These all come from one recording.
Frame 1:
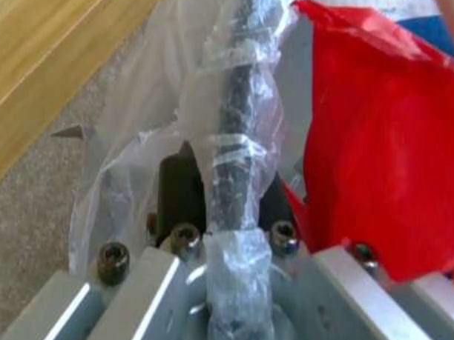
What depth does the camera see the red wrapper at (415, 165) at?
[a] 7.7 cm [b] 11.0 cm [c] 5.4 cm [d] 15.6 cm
[b] 11.0 cm
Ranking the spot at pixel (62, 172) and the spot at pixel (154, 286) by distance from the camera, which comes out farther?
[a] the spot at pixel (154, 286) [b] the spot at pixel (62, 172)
[b] the spot at pixel (62, 172)
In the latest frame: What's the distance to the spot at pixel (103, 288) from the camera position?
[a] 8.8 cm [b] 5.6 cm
[a] 8.8 cm
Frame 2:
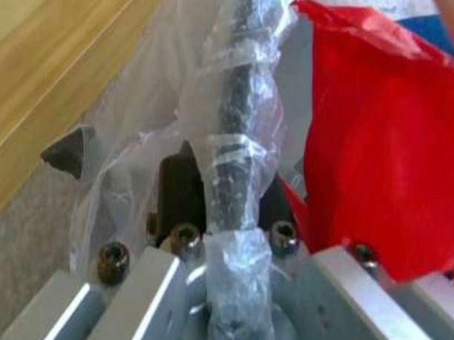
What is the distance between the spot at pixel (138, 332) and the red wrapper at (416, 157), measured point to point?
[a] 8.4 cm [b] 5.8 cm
[a] 8.4 cm
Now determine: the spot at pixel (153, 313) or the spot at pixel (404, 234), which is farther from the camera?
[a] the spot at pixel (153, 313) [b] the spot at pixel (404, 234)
[b] the spot at pixel (404, 234)
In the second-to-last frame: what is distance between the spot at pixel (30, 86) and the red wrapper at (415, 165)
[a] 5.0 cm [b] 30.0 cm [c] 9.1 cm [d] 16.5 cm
[b] 30.0 cm
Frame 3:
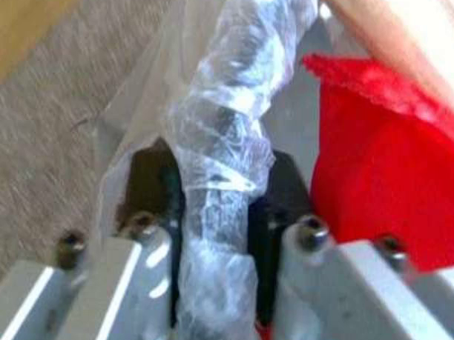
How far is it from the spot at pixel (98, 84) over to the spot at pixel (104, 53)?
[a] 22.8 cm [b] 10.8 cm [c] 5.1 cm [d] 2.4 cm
[d] 2.4 cm
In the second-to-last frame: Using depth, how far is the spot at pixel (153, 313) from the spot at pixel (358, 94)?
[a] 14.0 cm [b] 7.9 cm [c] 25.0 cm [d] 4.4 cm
[b] 7.9 cm
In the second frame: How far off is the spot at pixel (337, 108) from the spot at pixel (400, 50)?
2.1 cm
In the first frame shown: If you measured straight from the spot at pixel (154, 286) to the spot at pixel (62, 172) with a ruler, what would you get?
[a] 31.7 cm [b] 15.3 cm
[a] 31.7 cm
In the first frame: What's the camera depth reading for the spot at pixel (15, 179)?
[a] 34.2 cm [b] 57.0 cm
[a] 34.2 cm
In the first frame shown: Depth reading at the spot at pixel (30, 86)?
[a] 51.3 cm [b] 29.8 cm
[b] 29.8 cm
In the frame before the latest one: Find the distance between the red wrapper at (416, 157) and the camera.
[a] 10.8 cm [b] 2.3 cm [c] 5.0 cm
[a] 10.8 cm
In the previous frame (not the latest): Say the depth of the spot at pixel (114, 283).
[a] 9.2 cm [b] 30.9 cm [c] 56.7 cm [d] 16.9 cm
[a] 9.2 cm
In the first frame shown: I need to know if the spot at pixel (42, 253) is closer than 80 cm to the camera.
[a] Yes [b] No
[a] Yes
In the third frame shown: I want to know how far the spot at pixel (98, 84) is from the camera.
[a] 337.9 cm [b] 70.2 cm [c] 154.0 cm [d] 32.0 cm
[d] 32.0 cm
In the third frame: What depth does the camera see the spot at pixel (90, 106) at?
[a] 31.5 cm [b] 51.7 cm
[a] 31.5 cm
